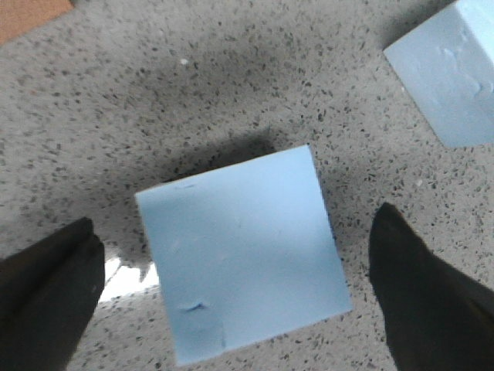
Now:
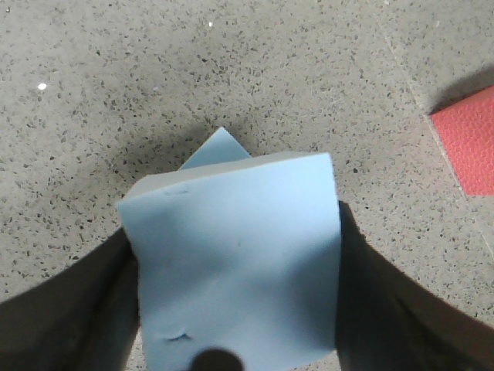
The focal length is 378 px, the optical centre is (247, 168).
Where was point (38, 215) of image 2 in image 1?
[282, 27]
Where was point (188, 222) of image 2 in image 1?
moved
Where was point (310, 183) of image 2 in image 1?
moved
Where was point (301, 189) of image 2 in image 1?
moved
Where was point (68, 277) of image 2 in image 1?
on the gripper
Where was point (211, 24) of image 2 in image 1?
out of view
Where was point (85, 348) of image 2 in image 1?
on the gripper
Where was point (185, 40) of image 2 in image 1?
out of view
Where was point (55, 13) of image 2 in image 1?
out of view
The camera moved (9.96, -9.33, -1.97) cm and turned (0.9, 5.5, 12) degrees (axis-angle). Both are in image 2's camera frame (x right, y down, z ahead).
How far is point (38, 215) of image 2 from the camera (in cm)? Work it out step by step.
Same point in image 1: (282, 27)
Lens distortion: small
Without the rotation = (282, 27) rotated by (-0.9, -5.5, -12) degrees = (217, 33)
Parallax in y = 33 - 215 = -182 px
Pixels from centre = 33 - 168 = -135 px
Depth = (focal length × move down - pixels from centre × move ahead) / parallax = (378 × (-9.33) - (-135) × (-1.97)) / (-182) = (-3526.74 - 265.95) / (-182) = -3792.69 / (-182) = 20.8 cm
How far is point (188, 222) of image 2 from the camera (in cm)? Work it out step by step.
Same point in image 1: it moved, so can't triangulate
Estimated depth ≈ 10.0 cm
